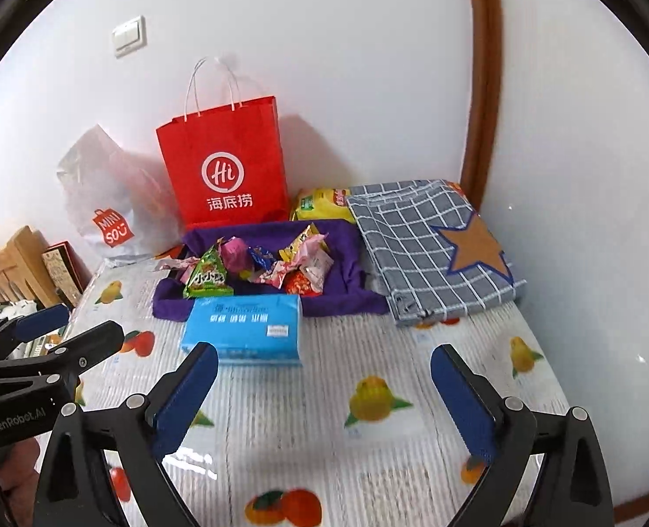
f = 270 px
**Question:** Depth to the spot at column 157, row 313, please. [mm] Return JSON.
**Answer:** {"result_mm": 390}

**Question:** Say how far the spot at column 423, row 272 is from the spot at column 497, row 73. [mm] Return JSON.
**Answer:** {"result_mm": 499}

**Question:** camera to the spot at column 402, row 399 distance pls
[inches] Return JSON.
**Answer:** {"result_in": 11.5}

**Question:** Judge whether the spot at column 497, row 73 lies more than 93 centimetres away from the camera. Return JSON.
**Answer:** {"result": false}

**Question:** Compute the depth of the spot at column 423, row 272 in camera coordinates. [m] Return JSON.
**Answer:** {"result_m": 0.421}

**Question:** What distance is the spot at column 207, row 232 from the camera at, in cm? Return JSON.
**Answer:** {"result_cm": 53.1}

